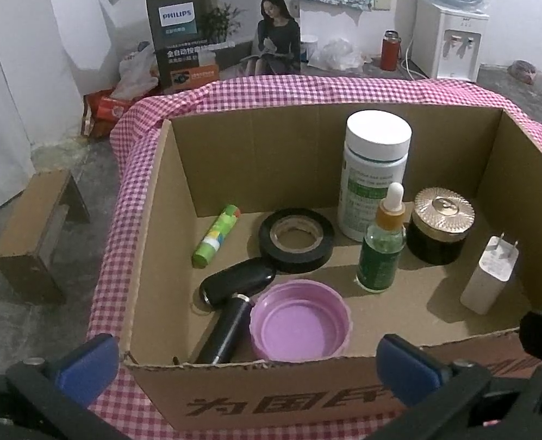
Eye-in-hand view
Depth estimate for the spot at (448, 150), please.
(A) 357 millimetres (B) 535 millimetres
A
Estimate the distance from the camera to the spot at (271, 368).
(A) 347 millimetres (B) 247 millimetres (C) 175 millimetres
C
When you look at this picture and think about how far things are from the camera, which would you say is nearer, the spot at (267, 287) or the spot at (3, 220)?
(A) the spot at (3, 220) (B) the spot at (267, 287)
B
